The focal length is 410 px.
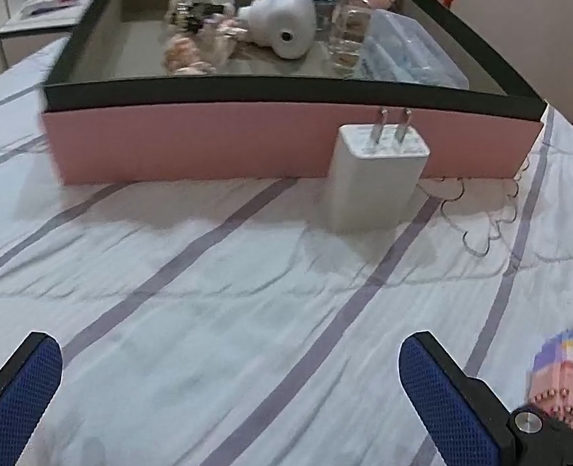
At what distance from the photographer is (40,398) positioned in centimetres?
8.6

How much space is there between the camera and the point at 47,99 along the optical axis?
0.154 meters

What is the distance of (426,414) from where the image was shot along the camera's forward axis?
95 mm

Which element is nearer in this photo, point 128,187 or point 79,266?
point 79,266

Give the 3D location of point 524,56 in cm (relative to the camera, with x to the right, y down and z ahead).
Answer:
(107.9, -74.3, 145.3)

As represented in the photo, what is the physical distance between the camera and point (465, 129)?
0.208 m

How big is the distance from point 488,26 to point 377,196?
5.358ft

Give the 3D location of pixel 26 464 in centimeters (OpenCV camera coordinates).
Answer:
(-8.6, 8.3, 10.4)

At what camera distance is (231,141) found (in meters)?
0.189

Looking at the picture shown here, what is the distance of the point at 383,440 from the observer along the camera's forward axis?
0.134 m

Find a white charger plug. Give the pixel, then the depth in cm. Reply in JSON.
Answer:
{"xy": [376, 172], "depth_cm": 17.3}

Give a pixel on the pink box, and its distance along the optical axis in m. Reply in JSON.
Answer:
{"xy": [204, 146], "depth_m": 0.190}

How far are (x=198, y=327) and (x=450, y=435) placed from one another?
0.336 feet

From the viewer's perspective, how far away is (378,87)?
18.2cm

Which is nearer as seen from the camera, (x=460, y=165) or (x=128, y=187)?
(x=128, y=187)

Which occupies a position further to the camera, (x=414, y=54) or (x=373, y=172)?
(x=414, y=54)

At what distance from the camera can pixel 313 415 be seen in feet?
0.452

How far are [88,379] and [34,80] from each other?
23.3cm

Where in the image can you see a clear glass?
[350,35]

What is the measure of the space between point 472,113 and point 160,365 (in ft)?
0.643
